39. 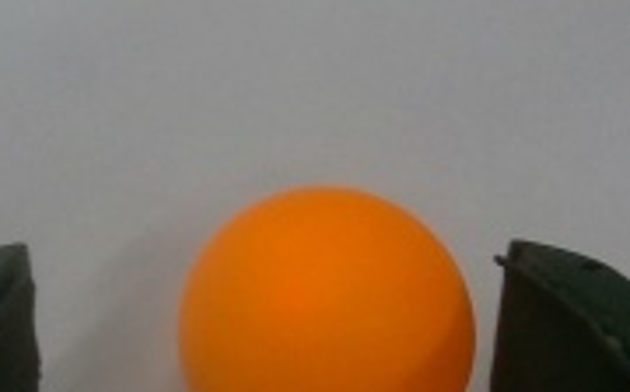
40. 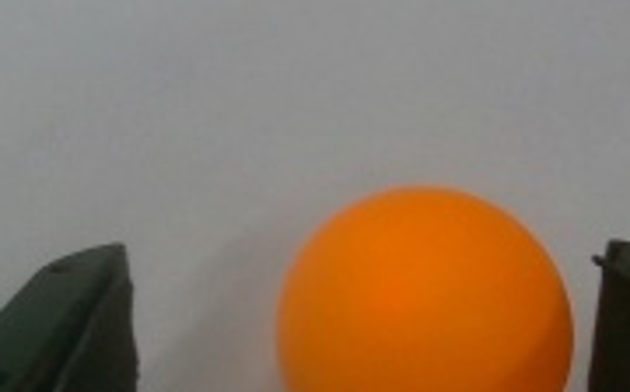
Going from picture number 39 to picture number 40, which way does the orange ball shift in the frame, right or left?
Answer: Right.
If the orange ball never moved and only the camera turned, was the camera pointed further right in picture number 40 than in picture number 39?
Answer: No.
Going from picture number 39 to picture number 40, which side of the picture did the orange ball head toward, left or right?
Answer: Right.
